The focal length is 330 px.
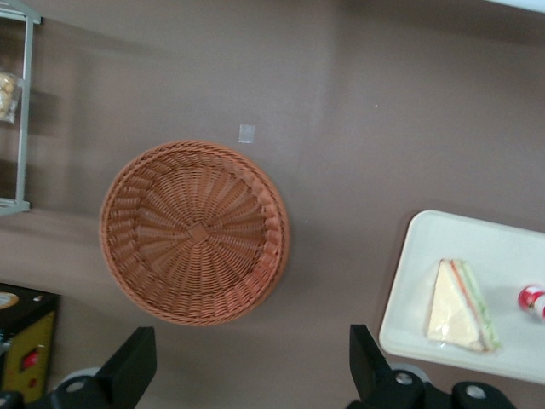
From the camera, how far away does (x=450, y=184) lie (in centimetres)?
55.5

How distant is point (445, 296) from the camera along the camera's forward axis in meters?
0.577

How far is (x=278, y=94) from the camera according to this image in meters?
0.534

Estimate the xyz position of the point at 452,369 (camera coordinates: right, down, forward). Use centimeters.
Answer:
(32.6, 29.4, 60.3)

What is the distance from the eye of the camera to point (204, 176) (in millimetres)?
541

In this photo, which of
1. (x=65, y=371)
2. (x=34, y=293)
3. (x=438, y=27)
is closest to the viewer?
(x=438, y=27)

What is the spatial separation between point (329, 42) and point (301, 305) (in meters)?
0.442

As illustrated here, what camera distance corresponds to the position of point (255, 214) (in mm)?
547

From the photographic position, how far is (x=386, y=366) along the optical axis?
11.3 centimetres

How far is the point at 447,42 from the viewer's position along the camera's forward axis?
523 millimetres

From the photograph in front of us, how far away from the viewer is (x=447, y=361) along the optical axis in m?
0.597

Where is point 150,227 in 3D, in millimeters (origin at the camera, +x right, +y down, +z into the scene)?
(-210, 31, 555)

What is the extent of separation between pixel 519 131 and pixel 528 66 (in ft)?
0.336

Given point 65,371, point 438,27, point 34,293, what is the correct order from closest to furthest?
1. point 438,27
2. point 34,293
3. point 65,371

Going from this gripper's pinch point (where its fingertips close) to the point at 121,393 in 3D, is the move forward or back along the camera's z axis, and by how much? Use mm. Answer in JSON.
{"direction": "back", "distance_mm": 51}

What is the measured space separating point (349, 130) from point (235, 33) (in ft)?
0.784

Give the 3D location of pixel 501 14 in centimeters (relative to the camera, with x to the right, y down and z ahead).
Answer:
(35.6, -30.5, 51.7)

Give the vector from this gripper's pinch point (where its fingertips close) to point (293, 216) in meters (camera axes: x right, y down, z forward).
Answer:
(0.043, -0.041, 0.399)

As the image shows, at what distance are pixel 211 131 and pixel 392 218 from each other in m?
0.338

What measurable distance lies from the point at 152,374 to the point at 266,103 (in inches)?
18.34

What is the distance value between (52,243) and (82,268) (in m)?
0.067

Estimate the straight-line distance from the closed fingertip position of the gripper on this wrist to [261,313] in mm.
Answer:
445

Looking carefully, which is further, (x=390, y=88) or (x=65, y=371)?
(x=65, y=371)

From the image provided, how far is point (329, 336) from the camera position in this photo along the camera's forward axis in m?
0.593

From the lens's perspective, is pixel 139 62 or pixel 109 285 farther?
pixel 109 285

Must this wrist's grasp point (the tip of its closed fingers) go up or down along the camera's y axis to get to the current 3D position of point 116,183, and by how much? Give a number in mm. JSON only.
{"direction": "up", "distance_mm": 91}

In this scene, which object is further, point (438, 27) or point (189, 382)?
point (189, 382)
